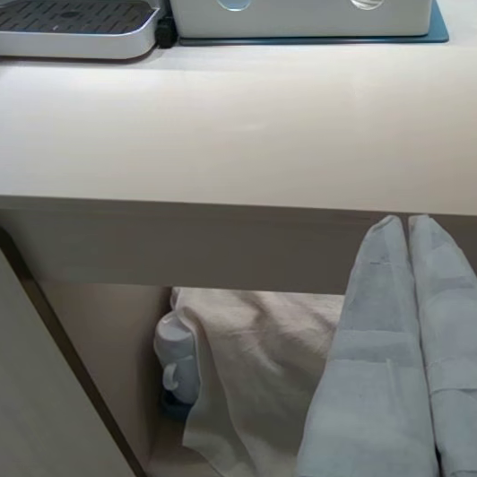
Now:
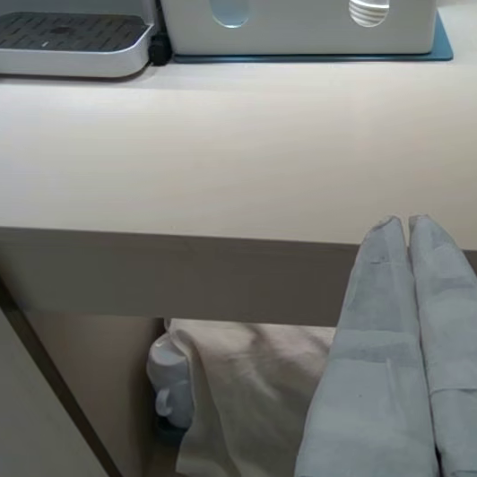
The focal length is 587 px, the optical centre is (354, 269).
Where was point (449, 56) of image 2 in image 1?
[445, 38]
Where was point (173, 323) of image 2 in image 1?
[179, 299]
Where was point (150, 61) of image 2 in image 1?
[156, 43]
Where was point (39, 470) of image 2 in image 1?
[51, 441]
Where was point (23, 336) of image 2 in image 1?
[38, 305]
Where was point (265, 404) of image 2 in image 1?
[269, 379]
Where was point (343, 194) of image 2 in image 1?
[343, 164]
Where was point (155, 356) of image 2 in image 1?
[162, 332]
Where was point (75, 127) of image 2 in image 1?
[86, 105]
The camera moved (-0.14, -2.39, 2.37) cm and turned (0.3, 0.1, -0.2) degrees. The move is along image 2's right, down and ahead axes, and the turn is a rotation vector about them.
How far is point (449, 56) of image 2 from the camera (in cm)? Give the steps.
In image 1: (445, 38)
Lens distortion: small
Corrected for the turn = (445, 38) rotated by (-0.3, -0.1, 0.2) degrees = (445, 42)
Disparity in y = 42 - 56 = -14 px
Pixels from centre = 42 - 269 = -227 px
Depth = (focal length · move down - pixels from centre · move ahead) / disparity = (587 · (-2.39) - (-227) · 2.37) / (-14) = (-1402.93 - (-537.99)) / (-14) = -864.94 / (-14) = 61.8 cm
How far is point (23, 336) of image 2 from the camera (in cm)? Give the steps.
In image 1: (38, 305)
Lens distortion: small
Corrected for the turn = (38, 305) rotated by (-0.3, -0.1, 0.2) degrees = (36, 307)
Disparity in y = 307 - 336 = -29 px
Pixels from centre = 307 - 269 = 38 px
Depth = (focal length · move down - pixels from centre · move ahead) / disparity = (587 · (-2.39) - 38 · 2.37) / (-29) = (-1402.93 - 90.06) / (-29) = -1492.99 / (-29) = 51.5 cm
